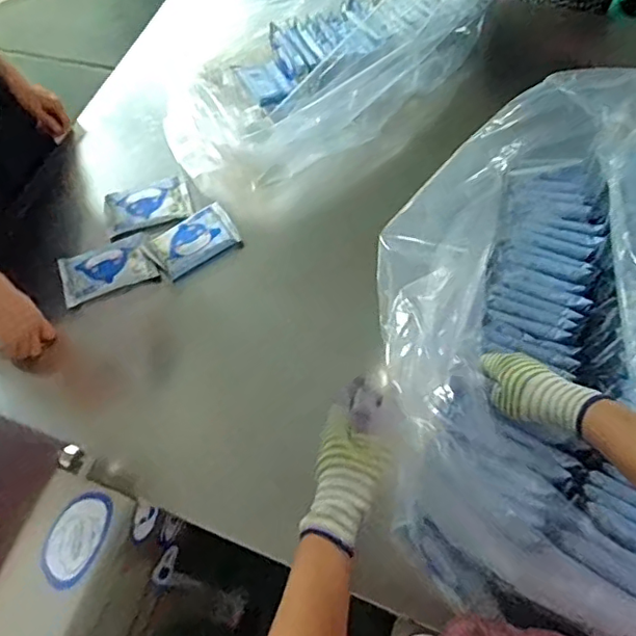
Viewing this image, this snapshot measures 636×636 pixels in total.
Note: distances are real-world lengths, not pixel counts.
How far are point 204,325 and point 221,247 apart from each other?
19.69 inches

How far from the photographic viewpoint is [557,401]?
1.866 ft

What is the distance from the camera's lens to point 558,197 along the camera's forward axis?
0.84 metres

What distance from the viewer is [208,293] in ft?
4.41

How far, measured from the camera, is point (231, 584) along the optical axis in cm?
125.1

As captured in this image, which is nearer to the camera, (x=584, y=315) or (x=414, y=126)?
(x=584, y=315)

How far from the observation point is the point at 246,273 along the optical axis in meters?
1.31

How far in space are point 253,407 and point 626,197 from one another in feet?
3.24

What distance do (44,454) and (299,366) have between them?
725mm

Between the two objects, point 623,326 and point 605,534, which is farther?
point 623,326

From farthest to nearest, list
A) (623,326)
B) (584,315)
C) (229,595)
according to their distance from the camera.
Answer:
1. (229,595)
2. (584,315)
3. (623,326)

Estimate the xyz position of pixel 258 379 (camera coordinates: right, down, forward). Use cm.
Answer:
(-14.6, 14.7, 142.4)

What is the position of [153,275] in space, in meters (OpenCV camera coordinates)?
(-0.253, -0.066, 0.891)

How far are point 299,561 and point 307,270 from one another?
851 mm

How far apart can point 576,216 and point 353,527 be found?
1.847 ft

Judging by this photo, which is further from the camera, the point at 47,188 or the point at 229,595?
the point at 229,595

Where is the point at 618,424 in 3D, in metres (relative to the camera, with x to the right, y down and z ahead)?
(0.261, 0.091, 0.512)

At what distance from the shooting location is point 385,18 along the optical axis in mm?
983

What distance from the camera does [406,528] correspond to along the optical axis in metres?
0.69

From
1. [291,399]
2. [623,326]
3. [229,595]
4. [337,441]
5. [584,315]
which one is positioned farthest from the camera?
[291,399]

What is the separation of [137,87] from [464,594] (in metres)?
1.00

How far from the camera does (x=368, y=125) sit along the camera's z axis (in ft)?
3.20

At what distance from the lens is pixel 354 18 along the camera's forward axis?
3.241 ft
